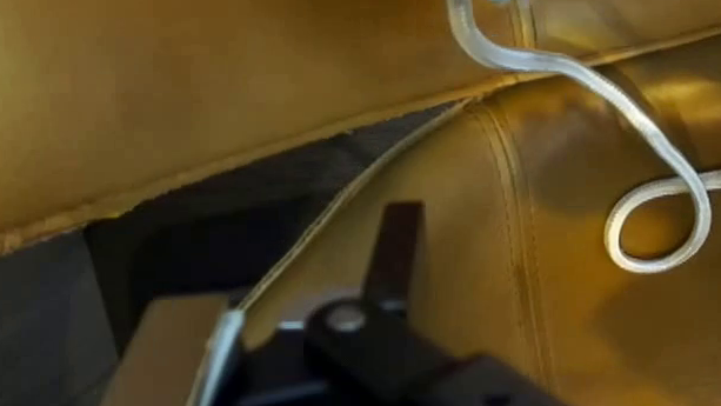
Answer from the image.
In this photo, of the surface at [465, 88] and the surface at [634, 332], the one closer to the camera is the surface at [465, 88].
From the camera's viewpoint, the farther of the surface at [512, 360] and the surface at [434, 237] is the surface at [512, 360].
Seen from the camera, the surface at [432, 40] lies at a depth of 29.7 cm.
Measured from the camera, the surface at [531, 90] is 35.8 cm away.
Relative to the camera, the surface at [512, 35] sits at a depth of 33.1 cm.
The 3D distance between the surface at [531, 90] and the surface at [512, 360] comes to 12.5 cm.
